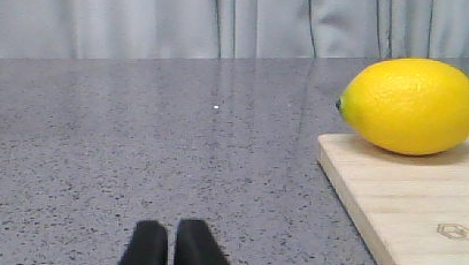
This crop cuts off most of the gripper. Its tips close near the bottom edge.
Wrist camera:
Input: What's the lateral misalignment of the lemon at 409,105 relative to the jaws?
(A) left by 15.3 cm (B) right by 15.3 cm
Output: (B) right by 15.3 cm
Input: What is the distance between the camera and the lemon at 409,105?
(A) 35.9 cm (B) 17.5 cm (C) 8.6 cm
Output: (A) 35.9 cm
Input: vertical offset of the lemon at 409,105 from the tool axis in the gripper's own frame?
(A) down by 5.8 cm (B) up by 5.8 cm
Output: (A) down by 5.8 cm
